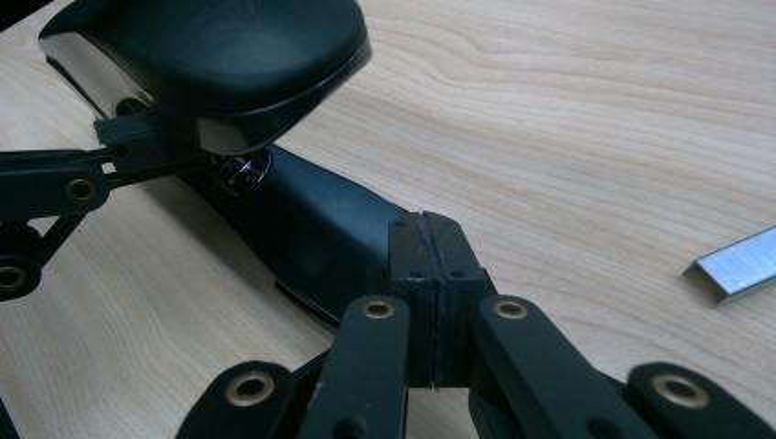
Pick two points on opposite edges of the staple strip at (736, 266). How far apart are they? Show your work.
Actual span: about 1.3 cm
Edges: (727, 245), (747, 291)
Span in the image = sqrt((747 - 727)^2 + (291 - 245)^2) = 50 px
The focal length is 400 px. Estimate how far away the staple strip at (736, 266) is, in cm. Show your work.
Distance from the camera = focal length * actual span / span in the image = 400 * 1.3 / 50 = 10.4 cm
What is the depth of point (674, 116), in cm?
15.8
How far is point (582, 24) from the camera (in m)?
0.20
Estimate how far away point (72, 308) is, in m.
0.17
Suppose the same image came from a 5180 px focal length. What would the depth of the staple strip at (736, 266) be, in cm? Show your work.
Distance from the camera = focal length * actual span / span in the image = 5180 * 1.3 / 50 = 134.7 cm
